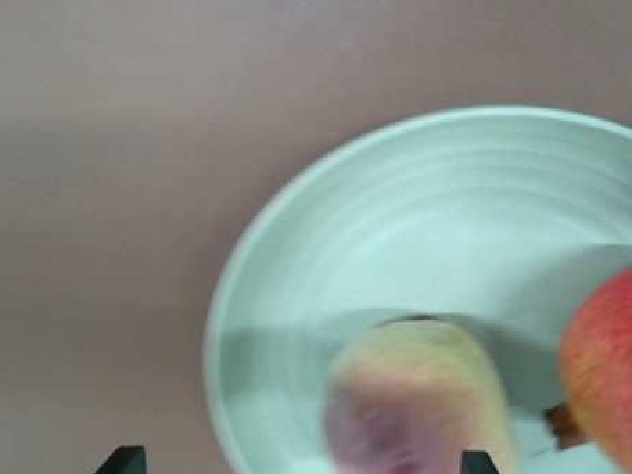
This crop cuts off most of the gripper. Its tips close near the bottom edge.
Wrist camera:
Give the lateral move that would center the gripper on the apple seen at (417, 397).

3.6 cm to the right.

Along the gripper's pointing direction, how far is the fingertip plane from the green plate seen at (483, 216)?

4.9 cm.

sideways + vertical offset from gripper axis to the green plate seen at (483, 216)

6.4 cm to the right / 7.4 cm up.

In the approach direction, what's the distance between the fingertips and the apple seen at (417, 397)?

1.9 cm.

